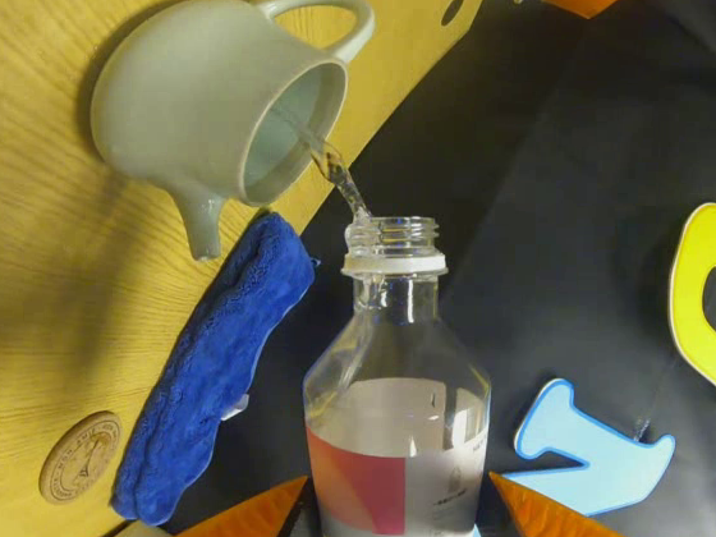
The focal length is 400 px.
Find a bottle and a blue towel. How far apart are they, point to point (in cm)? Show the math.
Bottle: pixel (395, 386), depth ≈ 10.2 cm
Blue towel: pixel (179, 431), depth ≈ 30.4 cm
Gap across the image ≈ 21.4 cm
Depth gap = 30.4 - 10.2 = 20.2 cm
Total distance = sqrt(gap across the image^2 + depth gap^2) = sqrt(21.4^2 + 20.2^2) = 29.4 cm
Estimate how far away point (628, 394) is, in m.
0.47
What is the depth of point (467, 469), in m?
0.11
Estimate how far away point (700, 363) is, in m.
0.46
